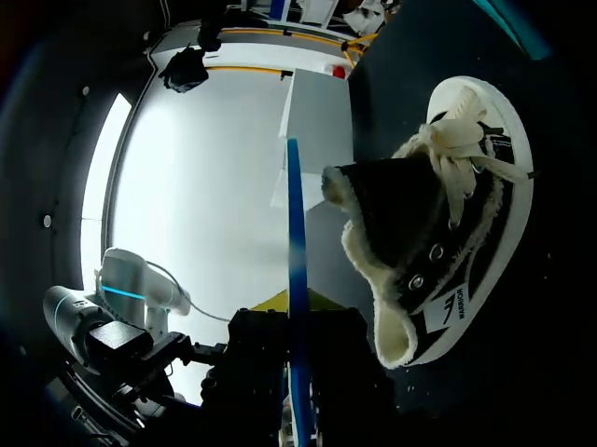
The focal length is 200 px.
Prompt: What's the camera depth reading for the surface at <230, 269>? Use cm. Format: JSON
Response: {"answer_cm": 157.2}

Prompt: Distance from camera: which is greater, the shoe at <438, 234> or the surface at <255, 217>? Format: JSON
Response: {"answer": "surface at <255, 217>"}

Prompt: Can you measure the surface at <354, 108> to the shoe at <438, 234>? Use cm. Format: JSON
Response: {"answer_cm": 39.1}

Prompt: Tell which is farther away: the surface at <314, 116> or the surface at <145, 198>. Format: JSON
Response: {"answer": "surface at <145, 198>"}

